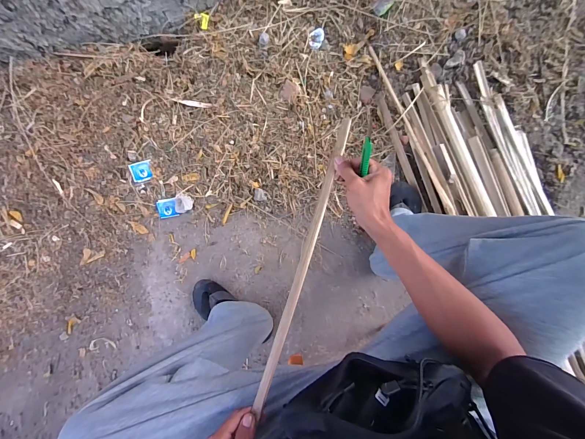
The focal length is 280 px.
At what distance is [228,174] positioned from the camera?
859mm

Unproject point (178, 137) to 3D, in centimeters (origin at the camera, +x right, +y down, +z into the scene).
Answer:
(-35.1, -25.2, 86.1)

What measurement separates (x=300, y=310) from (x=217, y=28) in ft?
2.94

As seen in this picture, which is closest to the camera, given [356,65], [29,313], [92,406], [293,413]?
[293,413]

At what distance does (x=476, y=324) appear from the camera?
0.36 m

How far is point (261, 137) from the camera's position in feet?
2.83

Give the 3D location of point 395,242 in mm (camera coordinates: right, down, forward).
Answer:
(152, 34, 414)

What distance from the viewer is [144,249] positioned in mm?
894

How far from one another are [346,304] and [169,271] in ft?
1.82

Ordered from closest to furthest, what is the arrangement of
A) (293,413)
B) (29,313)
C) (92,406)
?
(293,413)
(92,406)
(29,313)

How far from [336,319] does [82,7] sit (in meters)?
1.10

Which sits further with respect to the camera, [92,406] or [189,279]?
[189,279]

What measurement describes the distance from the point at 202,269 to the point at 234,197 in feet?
0.79

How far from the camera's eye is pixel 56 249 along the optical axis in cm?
88.7

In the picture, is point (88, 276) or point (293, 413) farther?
point (88, 276)

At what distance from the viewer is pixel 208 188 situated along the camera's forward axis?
0.88 meters

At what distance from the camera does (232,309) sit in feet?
2.53

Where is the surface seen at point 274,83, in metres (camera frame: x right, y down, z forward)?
(-0.054, -0.412, 0.848)

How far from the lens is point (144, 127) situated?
86.0cm

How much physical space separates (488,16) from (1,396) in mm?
1895

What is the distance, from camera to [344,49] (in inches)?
32.61

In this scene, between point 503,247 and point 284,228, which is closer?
point 503,247

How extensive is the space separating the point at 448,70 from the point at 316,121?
0.40 meters
